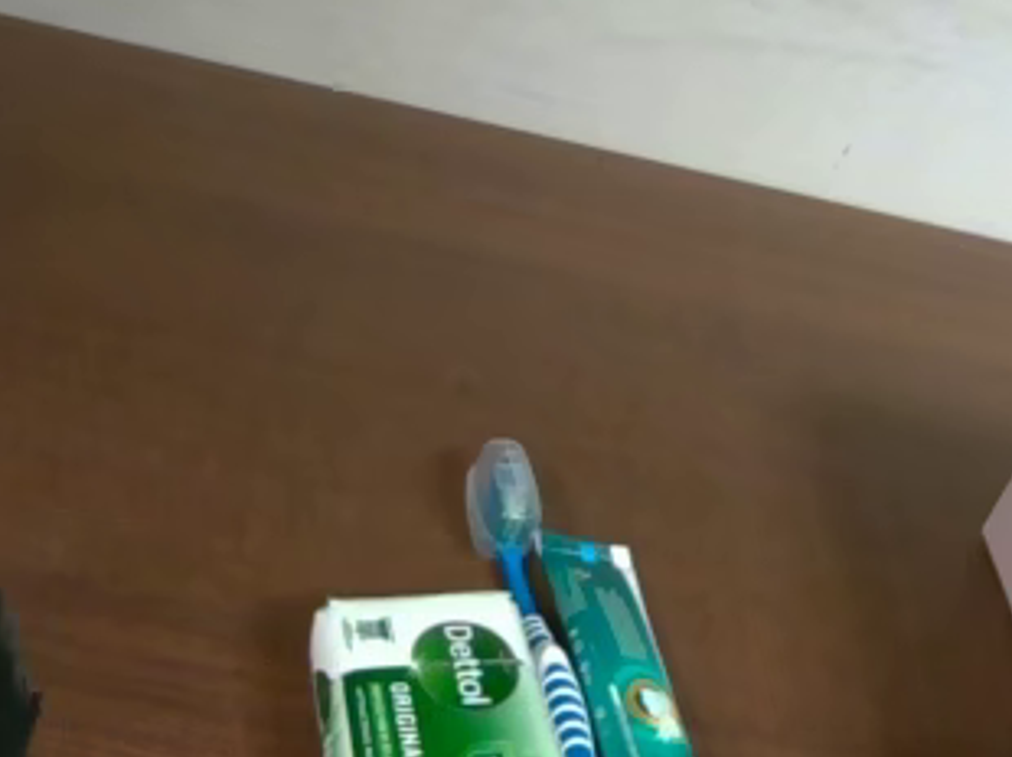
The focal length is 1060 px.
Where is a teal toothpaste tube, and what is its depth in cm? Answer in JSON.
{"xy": [648, 755], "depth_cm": 26.6}
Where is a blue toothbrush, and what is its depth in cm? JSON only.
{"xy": [501, 478], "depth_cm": 33.6}
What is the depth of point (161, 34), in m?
0.62
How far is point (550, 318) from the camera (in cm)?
46.5
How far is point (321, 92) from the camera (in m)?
0.62
